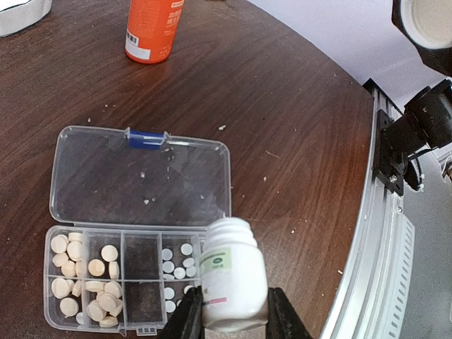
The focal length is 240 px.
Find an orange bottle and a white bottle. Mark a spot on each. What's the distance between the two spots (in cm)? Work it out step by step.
Orange bottle: at (152, 18), depth: about 17.9 cm
White bottle: at (234, 285), depth: about 8.1 cm
Difference in the image plane: about 20.2 cm
Depth difference = 17.9 - 8.1 = 9.8 cm
Straight-line distance = sqrt(difference in the image plane^2 + depth difference^2) = sqrt(20.2^2 + 9.8^2) = 22.5 cm
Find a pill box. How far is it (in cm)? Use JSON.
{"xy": [142, 193], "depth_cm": 16.9}
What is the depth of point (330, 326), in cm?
17.4
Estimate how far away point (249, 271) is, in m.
0.087
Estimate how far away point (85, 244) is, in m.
0.129
